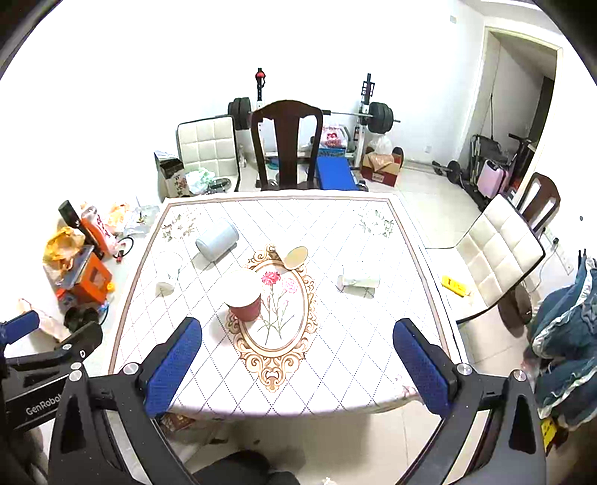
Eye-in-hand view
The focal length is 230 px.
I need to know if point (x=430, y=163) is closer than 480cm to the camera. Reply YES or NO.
YES

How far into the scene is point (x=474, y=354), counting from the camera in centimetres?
101.0cm

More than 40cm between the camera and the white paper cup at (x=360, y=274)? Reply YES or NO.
YES

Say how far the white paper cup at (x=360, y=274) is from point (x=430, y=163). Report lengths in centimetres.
284.3cm

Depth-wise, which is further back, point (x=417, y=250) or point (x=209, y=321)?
point (x=417, y=250)

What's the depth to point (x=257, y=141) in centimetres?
120.0cm

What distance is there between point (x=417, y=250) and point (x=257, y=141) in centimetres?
103.5cm

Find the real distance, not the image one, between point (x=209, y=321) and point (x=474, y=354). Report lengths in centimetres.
149.1cm

